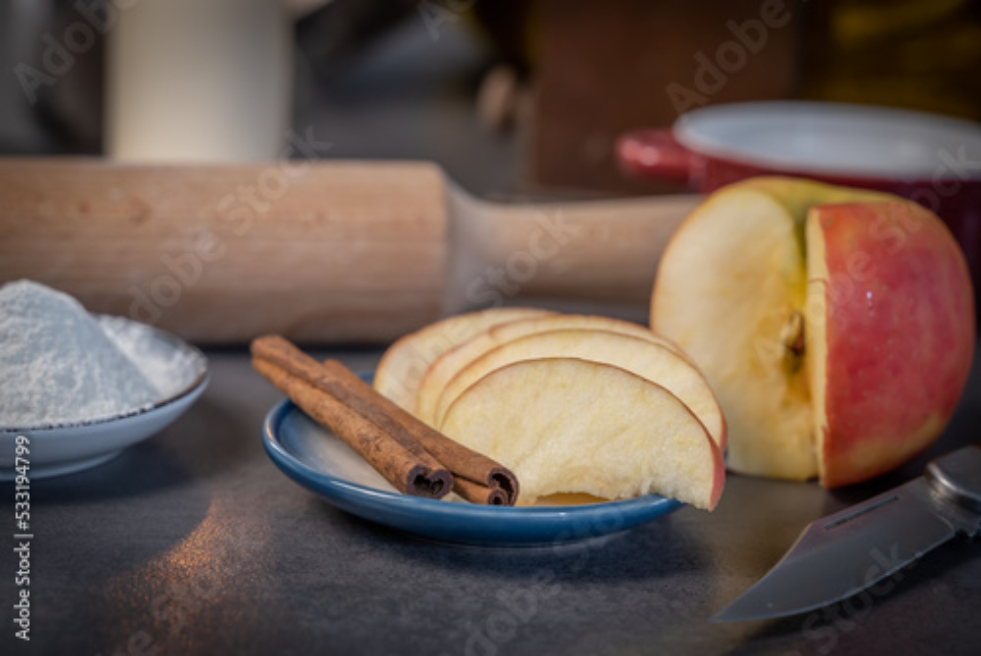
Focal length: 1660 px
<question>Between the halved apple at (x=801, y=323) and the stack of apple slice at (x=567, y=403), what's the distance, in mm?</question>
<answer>86 mm</answer>
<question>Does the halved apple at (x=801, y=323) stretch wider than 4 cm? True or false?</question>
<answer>true</answer>
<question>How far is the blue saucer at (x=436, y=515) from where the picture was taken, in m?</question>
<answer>0.380 m</answer>
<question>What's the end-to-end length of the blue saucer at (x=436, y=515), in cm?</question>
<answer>9.5 cm</answer>
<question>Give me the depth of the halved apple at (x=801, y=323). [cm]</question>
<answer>45.0 cm</answer>
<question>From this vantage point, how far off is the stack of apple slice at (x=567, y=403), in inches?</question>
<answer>15.6 in</answer>
